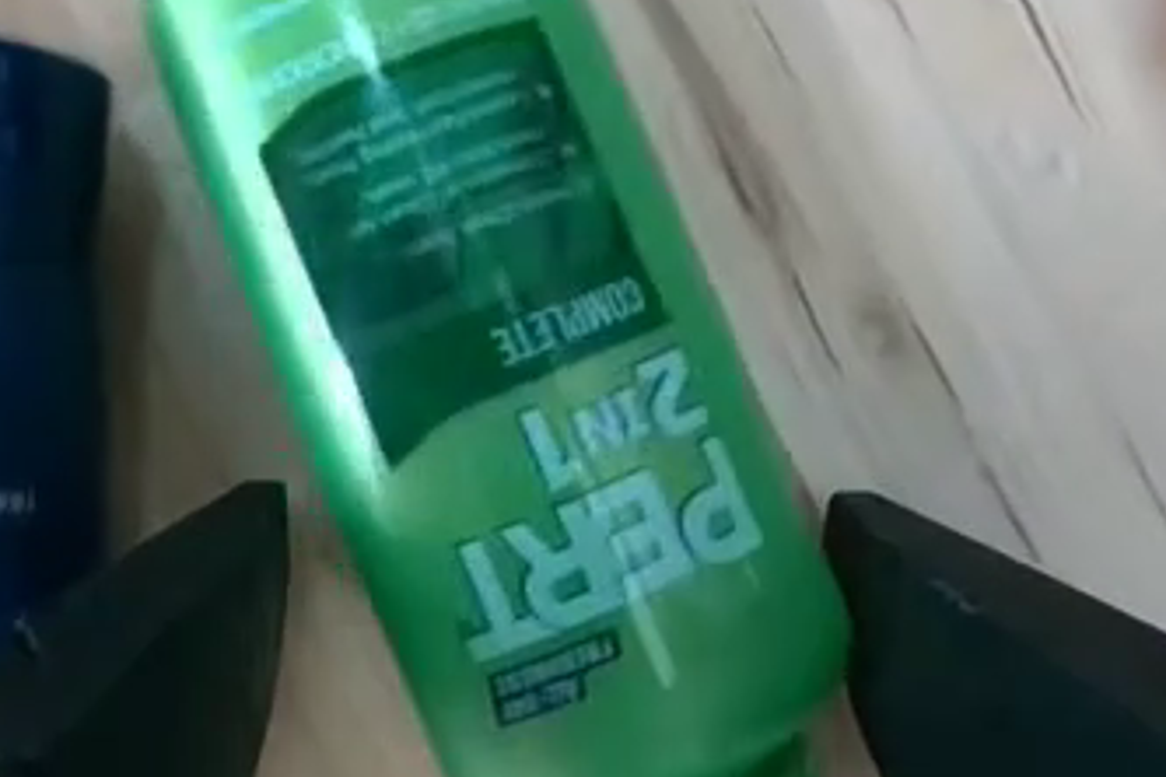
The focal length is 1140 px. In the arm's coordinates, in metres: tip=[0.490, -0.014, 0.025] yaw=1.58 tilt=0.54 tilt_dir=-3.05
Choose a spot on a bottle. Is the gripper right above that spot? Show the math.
Bottle: pixel (607, 603)
Going straight down, the gripper lands at: (567, 561)
Offset right in the image ≈ 0.002 m
Offset up in the image ≈ -0.004 m
Image right, in the arm's axes = (cos(yaw), sin(yaw)) = (cos(1.58), sin(1.58)) = (-0.009, 1.000)
Image up, in the arm's axes = (-sin(yaw), cos(yaw)) = (-1.000, -0.009)
Move = offset right × image right + offset up × image up = 0.002 × (-0.009, 1.000) + (-0.004) × (-1.000, -0.009) = (0.004, 0.002) m
Target = tip + move = (0.490, -0.014) + (0.004, 0.002) = (0.494, -0.012) m
Distance to move = √(0.004² + 0.002²) = 0.004 m
Lined up (within 0.02 m)? 0.004 < 0.02, so yes
